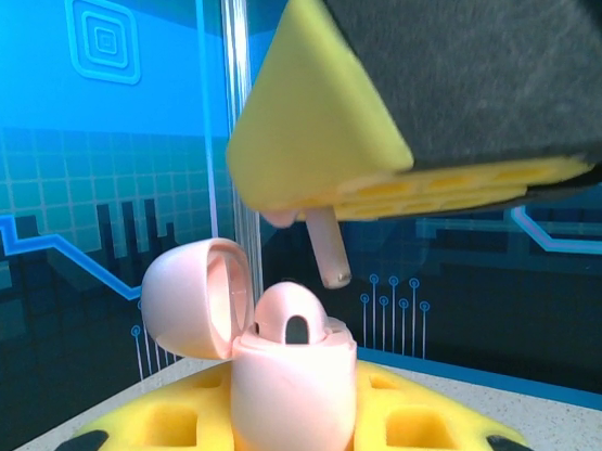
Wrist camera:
- How much is the distance from the open pink case at pixel [292, 390] to the pink earbud at pixel [324, 246]? I need it in cm. No need to be exact.
- approx. 3 cm
- How much is the distance from the surface at [317, 274] to the surface at [119, 166]? I need it in cm. No need to be exact.
- approx. 41 cm
- How much is the distance from the surface at [53, 303] to the surface at [1, 87]? I need it in cm. No need to be exact.
- approx. 28 cm
- How much is the distance from the surface at [353, 369] to the surface at [0, 190]? I need it in cm. No need to be exact.
- approx. 58 cm
- I'd like the distance from the camera to the open pink case at pixel [292, 390]. I need it in cm. No need to be exact.
- approx. 6 cm
- i need the depth for the pink earbud at pixel [324, 246]
I need it in cm. No need to be exact.
- approx. 8 cm
- What's the depth to the surface at [119, 166]? I need it in cm. No need to be exact.
- approx. 64 cm
